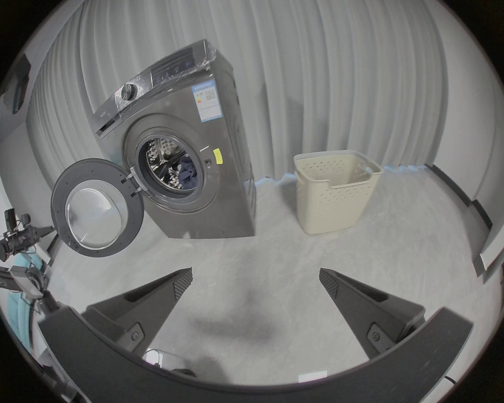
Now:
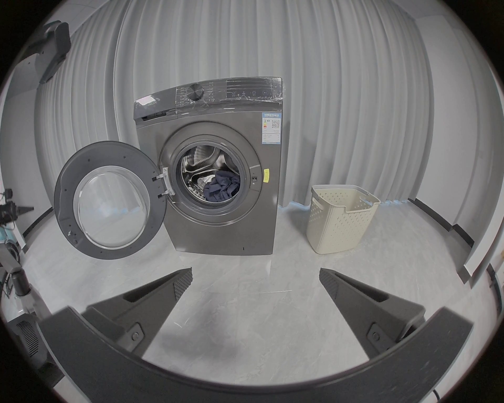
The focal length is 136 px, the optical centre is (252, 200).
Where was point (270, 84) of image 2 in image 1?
[192, 51]
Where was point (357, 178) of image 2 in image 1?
[361, 140]
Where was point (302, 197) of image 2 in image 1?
hidden
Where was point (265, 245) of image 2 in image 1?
[243, 228]
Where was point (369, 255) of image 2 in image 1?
[371, 235]
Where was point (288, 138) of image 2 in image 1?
[267, 103]
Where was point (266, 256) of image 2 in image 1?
[249, 238]
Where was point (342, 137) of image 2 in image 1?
[336, 93]
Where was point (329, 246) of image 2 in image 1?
[319, 226]
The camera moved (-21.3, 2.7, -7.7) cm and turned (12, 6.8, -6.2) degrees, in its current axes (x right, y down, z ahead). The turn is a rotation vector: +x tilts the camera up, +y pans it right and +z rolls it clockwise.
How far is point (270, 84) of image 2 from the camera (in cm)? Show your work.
Same point in image 1: (192, 51)
Lens distortion: too large to triangulate
Depth by eye ≈ 36.6 cm
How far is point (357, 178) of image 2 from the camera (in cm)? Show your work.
Same point in image 1: (361, 140)
Lens distortion: too large to triangulate
Depth by eye ≈ 111.5 cm
